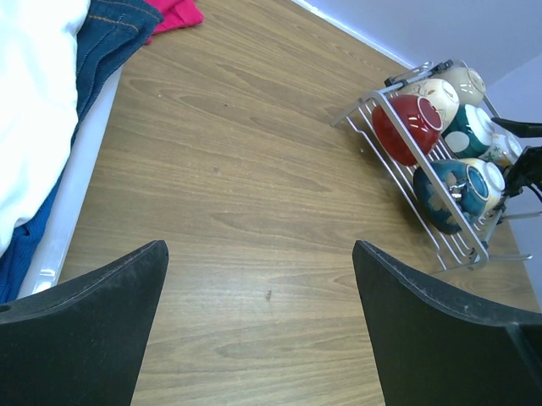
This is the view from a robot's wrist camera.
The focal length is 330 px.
point (312, 149) depth (from camera)	48.8 cm
point (39, 60) distance from viewpoint	19.8 cm
point (68, 166) distance from lens	20.0 cm
